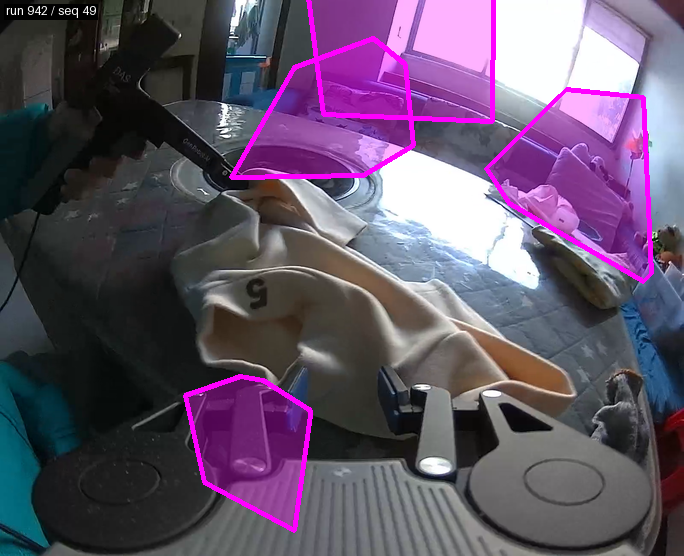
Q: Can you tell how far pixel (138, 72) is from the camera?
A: 0.5 feet.
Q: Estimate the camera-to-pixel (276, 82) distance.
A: 6.5 feet.
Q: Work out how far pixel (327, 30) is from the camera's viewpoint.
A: 5.3 feet.
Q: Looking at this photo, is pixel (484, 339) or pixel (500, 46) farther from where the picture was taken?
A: Pixel (500, 46).
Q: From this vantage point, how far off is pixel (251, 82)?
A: 9.9 feet.
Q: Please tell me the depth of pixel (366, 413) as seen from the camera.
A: 0.6 feet.
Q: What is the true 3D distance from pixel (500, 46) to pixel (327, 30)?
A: 4.7 feet.
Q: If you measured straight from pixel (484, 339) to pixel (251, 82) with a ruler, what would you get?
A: 13.1 feet.
